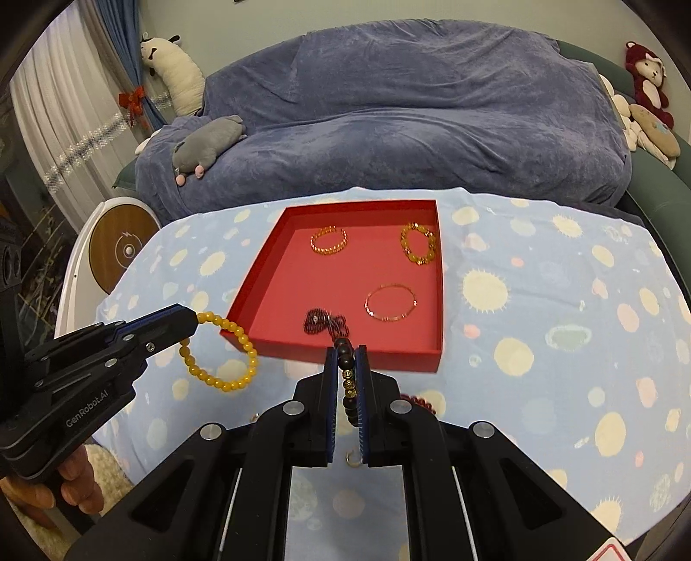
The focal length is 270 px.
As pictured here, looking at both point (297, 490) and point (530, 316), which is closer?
point (297, 490)

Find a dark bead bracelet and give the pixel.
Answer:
(348, 380)

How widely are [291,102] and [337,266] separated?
47.67 inches

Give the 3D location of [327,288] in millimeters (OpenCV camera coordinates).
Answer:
(-26, -3, 355)

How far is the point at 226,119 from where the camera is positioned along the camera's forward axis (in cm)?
108.1

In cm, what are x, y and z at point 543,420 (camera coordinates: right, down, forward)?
(19.3, 12.8, 18.7)

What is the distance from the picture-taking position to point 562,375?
0.680ft

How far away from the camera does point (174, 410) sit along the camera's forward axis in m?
0.28

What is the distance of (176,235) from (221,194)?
1.571 ft

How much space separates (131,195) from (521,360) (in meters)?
1.56

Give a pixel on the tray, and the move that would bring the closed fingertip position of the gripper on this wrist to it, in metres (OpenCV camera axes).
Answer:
(345,276), offset (-0.003, -0.056, 0.234)

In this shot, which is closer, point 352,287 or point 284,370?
point 284,370

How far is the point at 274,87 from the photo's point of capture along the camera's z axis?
1.10 metres

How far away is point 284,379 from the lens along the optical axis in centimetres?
28.3

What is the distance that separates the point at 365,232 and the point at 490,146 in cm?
65.3

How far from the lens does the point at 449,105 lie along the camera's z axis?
2.918 feet

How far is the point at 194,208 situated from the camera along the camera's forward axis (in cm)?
103.8

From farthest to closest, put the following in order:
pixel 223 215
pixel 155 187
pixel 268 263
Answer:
pixel 155 187 → pixel 223 215 → pixel 268 263

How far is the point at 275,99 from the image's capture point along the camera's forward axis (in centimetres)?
113.1
